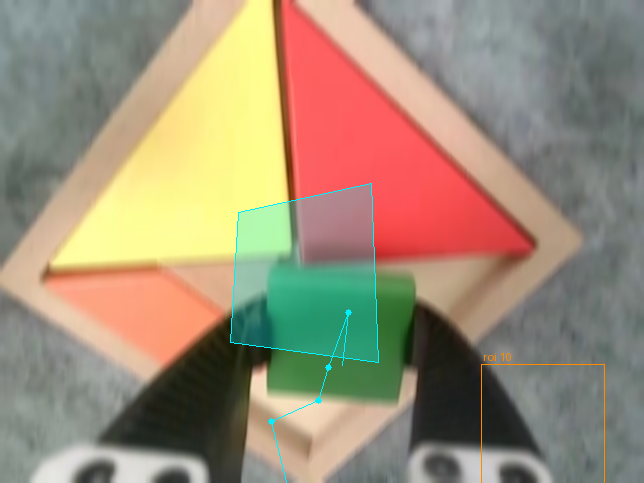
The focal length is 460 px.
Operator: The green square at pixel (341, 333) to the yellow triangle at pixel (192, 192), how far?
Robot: Around 5.6 centimeters.
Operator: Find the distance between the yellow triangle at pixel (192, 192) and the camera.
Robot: Around 12.6 centimeters.
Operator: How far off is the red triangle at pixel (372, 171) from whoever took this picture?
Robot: Around 12.5 centimeters.
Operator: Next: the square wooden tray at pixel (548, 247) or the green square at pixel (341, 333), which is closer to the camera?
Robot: The green square.
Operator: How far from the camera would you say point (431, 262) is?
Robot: Around 14.1 centimeters.
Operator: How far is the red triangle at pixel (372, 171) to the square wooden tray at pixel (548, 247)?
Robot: Around 5.7 centimeters.
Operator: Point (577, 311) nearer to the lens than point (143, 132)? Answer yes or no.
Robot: No.
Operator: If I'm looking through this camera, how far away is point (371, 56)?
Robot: Around 11.6 centimeters.
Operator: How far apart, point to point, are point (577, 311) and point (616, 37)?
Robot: Around 8.3 centimeters.
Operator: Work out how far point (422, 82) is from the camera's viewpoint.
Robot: Around 11.8 centimeters.
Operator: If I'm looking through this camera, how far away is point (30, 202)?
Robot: Around 13.6 centimeters.
